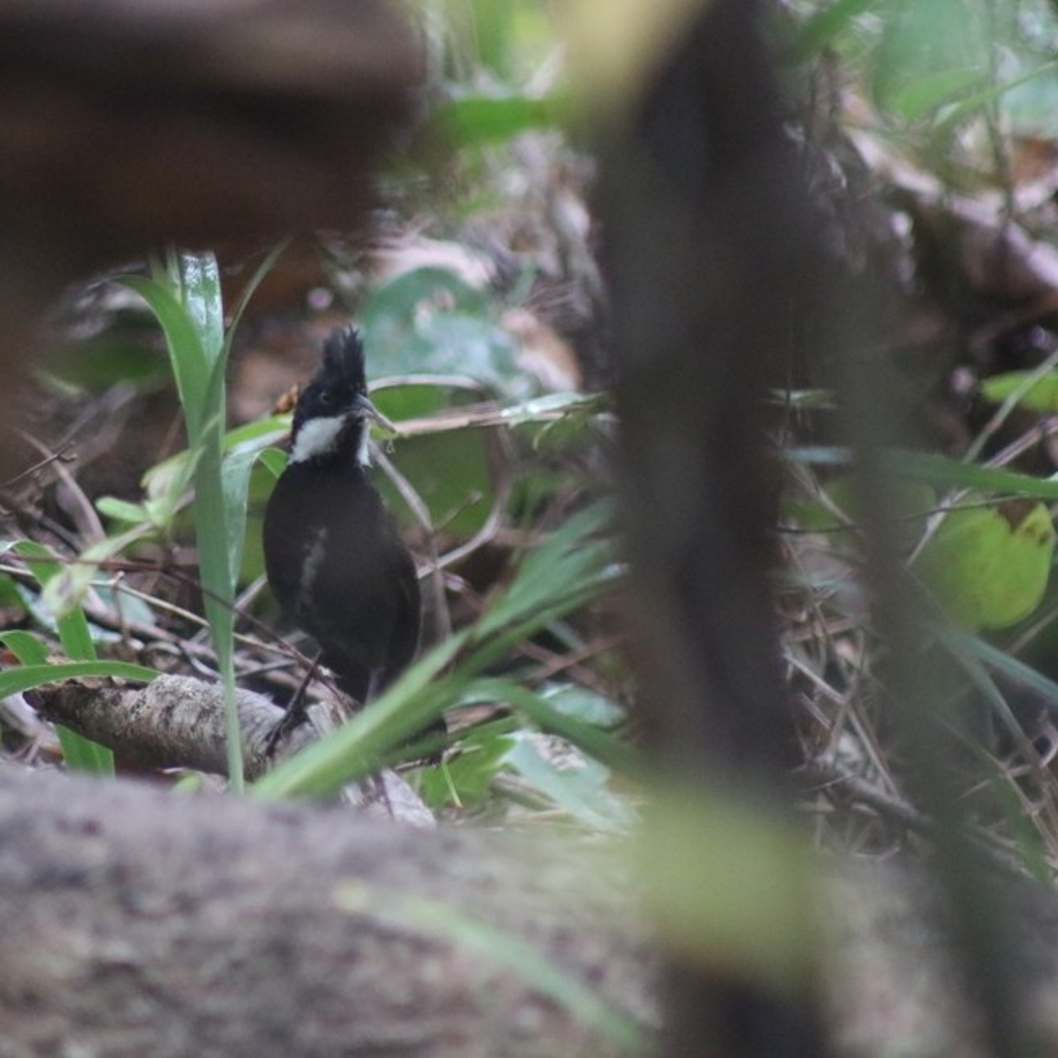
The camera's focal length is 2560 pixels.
Q1. Say the depth of the green leaf at (990,563).
Options: 1846 millimeters | 1178 millimeters
A1. 1178 millimeters

Q2. Work out how far the surface at (718,297) is from the camera's viewpoint.
Options: 69 millimeters | 300 millimeters | 627 millimeters | 144 millimeters
A2. 627 millimeters

Q3. How far is the surface at (231,859) from where the picture was taken?
Options: 1600 millimeters | 751 millimeters
A3. 751 millimeters

Q4. What's the depth to the surface at (348,39)?
Options: 302 millimeters | 1310 millimeters | 2731 millimeters | 629 millimeters
A4. 629 millimeters

Q5. If I'm looking through this camera, how far away is the surface at (700,239)?
Options: 904 millimeters | 627 millimeters
A5. 627 millimeters

Q6. What is the distance between the surface at (700,239) and the green leaf at (990,563), measured point to point?
Options: 600 millimeters | 323 millimeters | 174 millimeters
A6. 600 millimeters

